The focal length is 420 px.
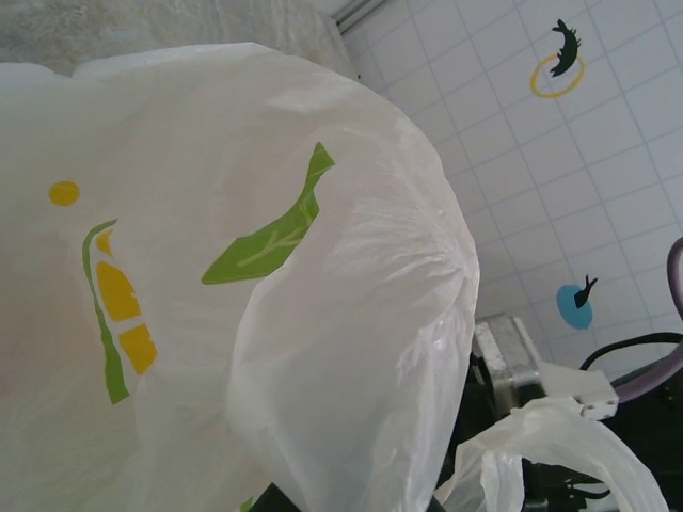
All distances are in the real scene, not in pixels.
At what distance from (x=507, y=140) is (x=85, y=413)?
719 mm

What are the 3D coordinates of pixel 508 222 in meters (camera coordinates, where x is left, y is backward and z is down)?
(-0.301, -0.745, -0.064)

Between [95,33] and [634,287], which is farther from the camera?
[634,287]

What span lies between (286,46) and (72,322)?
0.493m

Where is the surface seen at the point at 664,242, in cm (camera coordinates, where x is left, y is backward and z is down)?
(-50.6, -64.6, -2.4)

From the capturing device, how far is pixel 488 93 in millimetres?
727

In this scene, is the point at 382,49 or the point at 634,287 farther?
the point at 382,49

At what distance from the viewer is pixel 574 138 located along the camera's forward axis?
0.677 meters

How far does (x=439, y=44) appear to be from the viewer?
2.466 ft

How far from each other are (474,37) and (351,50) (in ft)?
0.781

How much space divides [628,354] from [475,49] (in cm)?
57.4

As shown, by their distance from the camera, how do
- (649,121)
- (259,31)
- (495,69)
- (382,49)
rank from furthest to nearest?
(382,49)
(495,69)
(649,121)
(259,31)

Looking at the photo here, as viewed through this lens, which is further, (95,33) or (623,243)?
(623,243)

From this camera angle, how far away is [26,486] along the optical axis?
20.6 centimetres

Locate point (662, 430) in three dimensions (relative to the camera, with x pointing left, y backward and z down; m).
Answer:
(-0.165, -0.212, 0.088)

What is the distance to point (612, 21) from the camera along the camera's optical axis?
629 mm

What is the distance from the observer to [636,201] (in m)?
0.652

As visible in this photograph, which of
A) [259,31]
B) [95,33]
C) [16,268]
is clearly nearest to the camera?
[16,268]

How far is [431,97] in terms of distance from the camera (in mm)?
772

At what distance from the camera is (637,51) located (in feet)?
2.037

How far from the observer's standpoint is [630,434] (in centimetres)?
22.3

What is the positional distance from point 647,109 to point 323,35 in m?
0.523

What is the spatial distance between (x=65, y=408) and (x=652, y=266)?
0.782 metres
